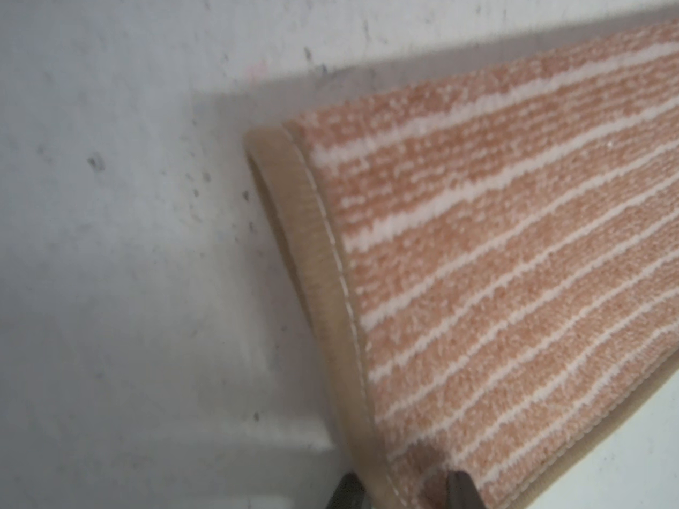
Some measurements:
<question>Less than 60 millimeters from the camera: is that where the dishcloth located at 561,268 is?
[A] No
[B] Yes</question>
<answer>A</answer>
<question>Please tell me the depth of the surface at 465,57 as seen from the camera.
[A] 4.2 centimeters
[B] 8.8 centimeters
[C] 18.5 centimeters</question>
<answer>B</answer>
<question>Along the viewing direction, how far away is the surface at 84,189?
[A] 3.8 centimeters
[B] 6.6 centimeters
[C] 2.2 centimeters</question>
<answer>B</answer>
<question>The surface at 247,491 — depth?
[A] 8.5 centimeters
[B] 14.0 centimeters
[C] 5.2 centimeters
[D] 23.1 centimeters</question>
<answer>A</answer>
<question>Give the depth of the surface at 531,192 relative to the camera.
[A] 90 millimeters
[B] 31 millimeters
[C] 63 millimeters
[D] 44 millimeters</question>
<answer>A</answer>
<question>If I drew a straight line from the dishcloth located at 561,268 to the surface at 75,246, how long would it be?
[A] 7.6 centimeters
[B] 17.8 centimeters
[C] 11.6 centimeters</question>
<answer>C</answer>
